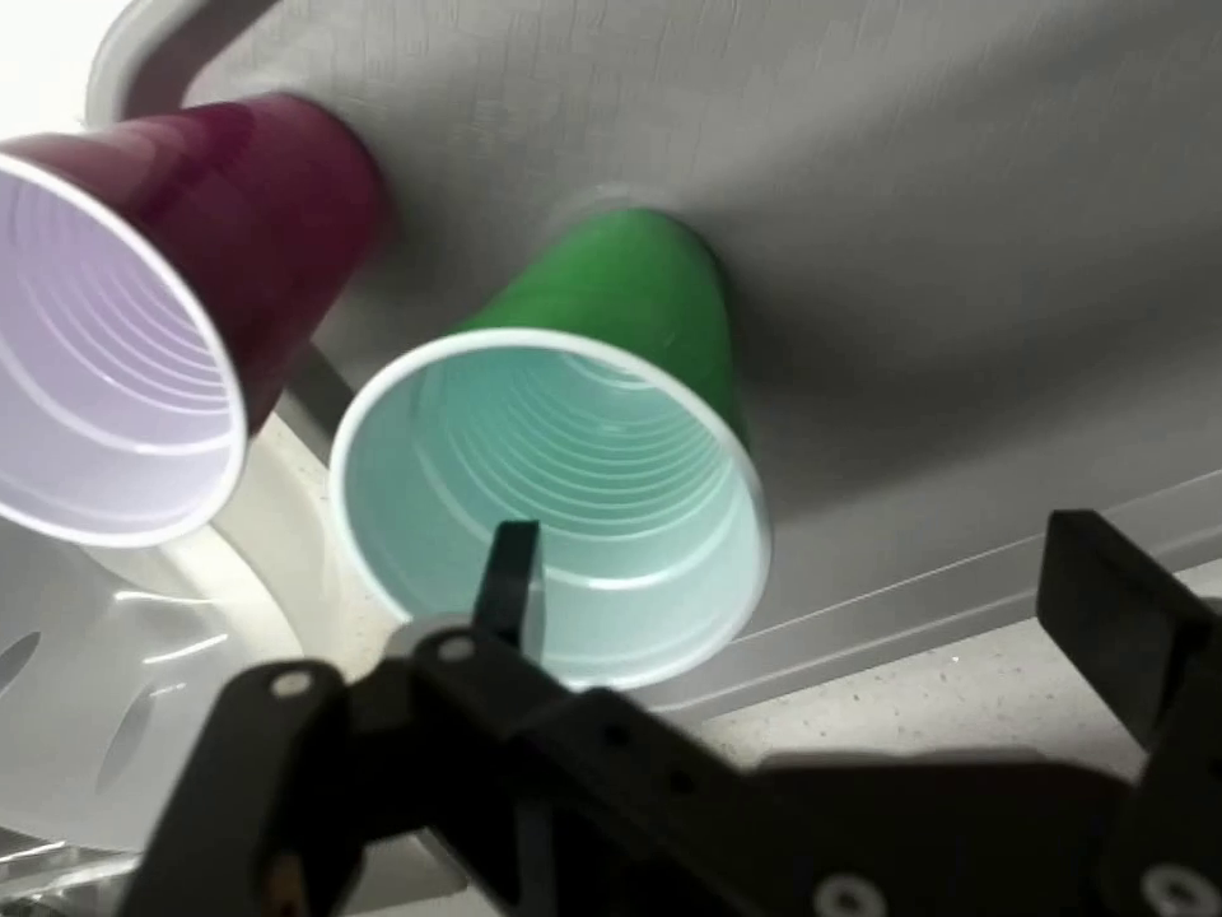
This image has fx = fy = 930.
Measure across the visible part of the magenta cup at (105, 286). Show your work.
Real size ≈ 8.8 cm
Edges: (81, 136), (147, 543)
Size in pixels = √((147 − 81)² + (543 − 136)²) = 412 px
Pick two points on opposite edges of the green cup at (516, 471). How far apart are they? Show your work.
Real size ≈ 8.5 cm
Edges: (334, 508), (741, 426)
Size in pixels = √((741 − 334)² + (508 − 426)²) = 415 px
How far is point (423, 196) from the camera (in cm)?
28.3
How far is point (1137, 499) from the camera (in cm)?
30.3
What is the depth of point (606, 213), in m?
0.273
